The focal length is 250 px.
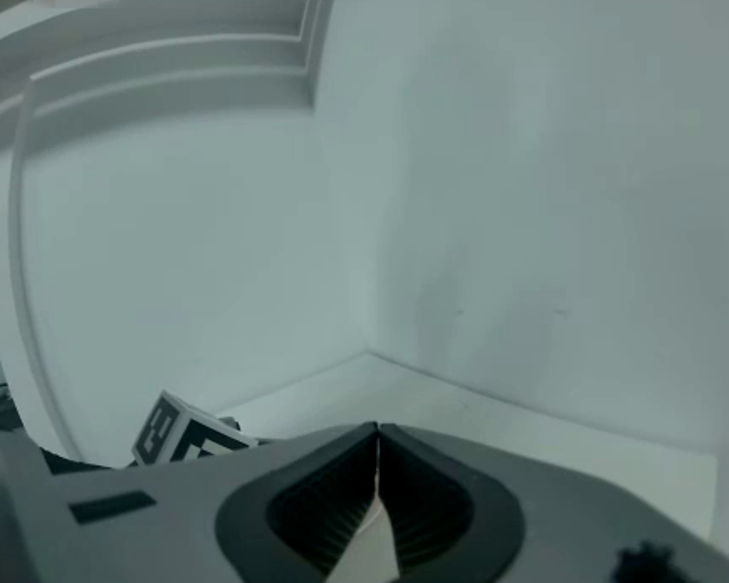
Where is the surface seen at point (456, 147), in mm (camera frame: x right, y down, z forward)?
(139, -225, 349)

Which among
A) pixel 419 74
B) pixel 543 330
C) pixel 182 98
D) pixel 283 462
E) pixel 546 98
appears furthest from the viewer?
pixel 182 98

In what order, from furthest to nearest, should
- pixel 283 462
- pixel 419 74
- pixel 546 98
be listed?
pixel 419 74 > pixel 546 98 > pixel 283 462

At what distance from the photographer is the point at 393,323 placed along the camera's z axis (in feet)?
2.03

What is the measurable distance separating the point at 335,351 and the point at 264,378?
22.0cm

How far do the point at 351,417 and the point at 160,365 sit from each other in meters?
0.50

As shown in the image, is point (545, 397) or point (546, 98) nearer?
point (546, 98)

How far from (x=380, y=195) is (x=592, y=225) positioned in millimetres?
416

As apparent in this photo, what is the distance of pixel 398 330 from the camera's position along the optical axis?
60.4cm

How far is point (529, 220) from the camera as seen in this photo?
28.4 centimetres

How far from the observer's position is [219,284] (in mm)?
616

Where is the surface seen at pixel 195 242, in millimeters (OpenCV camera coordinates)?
(-436, -126, 590)

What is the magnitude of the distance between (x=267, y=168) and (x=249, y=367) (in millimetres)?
560

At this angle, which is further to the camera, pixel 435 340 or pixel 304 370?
pixel 304 370

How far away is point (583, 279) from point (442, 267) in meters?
0.23

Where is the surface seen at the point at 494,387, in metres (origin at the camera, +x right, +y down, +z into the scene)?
(0.224, 0.166, 0.391)

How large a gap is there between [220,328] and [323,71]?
793 millimetres

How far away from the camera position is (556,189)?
9.54 inches

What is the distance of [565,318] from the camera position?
269 millimetres

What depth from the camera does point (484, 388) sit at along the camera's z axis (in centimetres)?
41.1

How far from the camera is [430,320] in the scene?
0.50m

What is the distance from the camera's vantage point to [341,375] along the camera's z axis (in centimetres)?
66.5

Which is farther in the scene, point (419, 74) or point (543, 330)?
point (419, 74)
